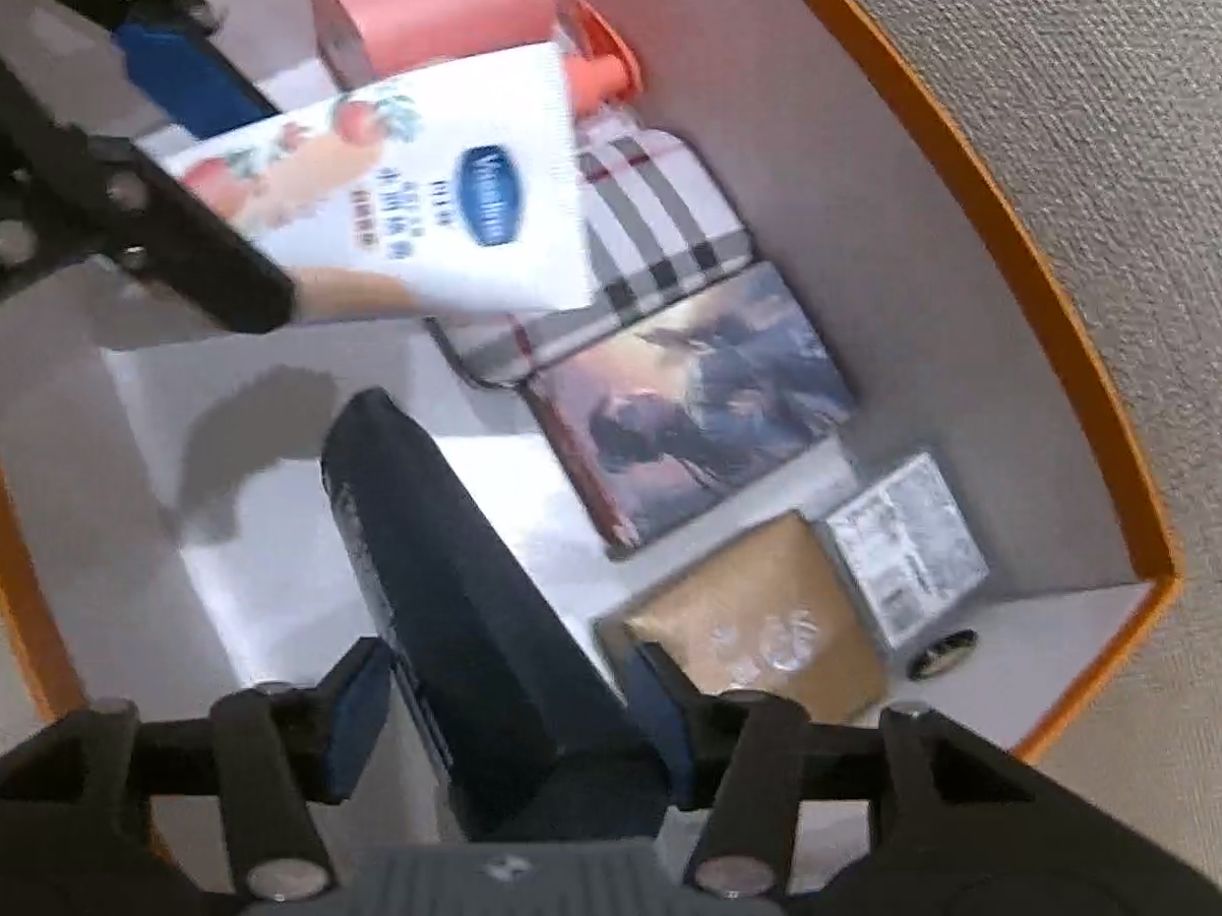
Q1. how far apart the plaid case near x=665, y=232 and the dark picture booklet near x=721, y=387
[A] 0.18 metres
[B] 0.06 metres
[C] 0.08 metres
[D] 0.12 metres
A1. [B]

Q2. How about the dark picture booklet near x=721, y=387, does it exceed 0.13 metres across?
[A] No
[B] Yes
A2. [A]

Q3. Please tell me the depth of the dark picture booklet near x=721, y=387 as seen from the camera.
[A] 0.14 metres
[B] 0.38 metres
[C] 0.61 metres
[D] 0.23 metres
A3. [D]

